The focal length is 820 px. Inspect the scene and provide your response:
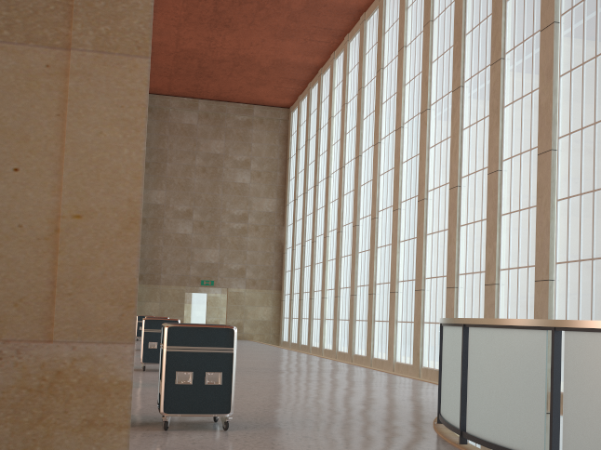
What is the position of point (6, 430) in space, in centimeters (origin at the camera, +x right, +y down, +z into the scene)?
(-199, 140, 567)

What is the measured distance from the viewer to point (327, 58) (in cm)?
4992

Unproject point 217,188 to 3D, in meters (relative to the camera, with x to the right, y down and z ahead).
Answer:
(-6.01, -2.64, 60.61)

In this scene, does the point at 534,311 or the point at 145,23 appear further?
the point at 534,311

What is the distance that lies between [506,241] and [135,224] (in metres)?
19.8

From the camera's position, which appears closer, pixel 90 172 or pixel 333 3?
pixel 90 172

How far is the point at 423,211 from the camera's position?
31391 mm

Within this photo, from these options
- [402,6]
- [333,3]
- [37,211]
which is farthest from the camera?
[333,3]

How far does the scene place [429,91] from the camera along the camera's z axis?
105 feet

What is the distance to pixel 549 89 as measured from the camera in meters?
22.1

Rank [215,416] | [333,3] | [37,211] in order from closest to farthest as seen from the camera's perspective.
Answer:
[37,211], [215,416], [333,3]

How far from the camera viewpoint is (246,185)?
61.1 metres

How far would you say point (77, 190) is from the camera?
5927 mm

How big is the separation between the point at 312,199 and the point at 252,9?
14.0 meters

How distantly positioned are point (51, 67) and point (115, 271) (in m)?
1.51

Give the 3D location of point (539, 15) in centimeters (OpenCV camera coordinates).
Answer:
(681, -599, 2338)

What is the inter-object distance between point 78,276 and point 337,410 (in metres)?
10.0

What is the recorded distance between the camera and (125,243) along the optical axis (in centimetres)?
595

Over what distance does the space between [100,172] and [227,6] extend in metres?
38.3

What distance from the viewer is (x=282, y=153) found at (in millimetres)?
61856

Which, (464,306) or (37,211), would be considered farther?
(464,306)

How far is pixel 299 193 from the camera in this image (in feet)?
188

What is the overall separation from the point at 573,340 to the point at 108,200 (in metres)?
5.29
